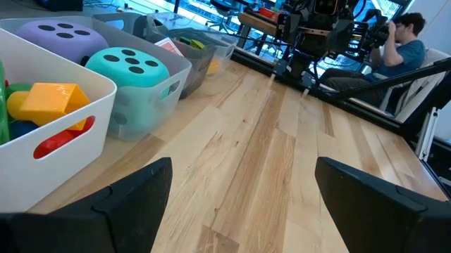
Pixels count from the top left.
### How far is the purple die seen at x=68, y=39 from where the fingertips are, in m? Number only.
0.275

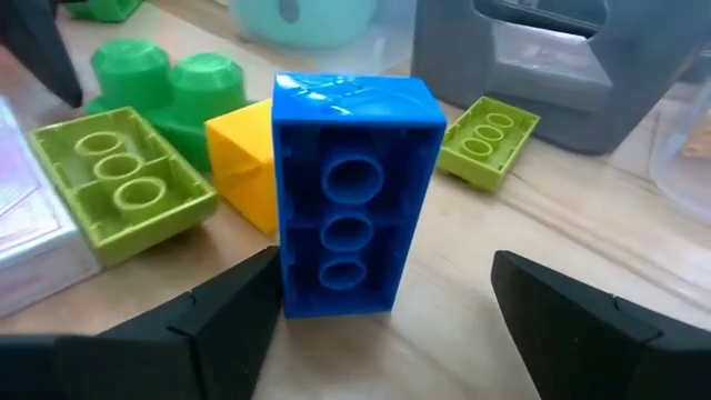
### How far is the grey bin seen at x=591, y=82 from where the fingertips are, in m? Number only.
0.134

